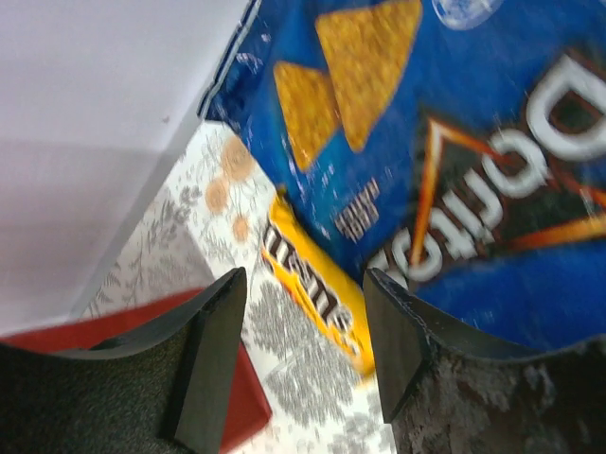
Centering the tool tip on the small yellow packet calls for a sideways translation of 12 millimetres right.
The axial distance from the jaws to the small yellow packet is 23 millimetres.
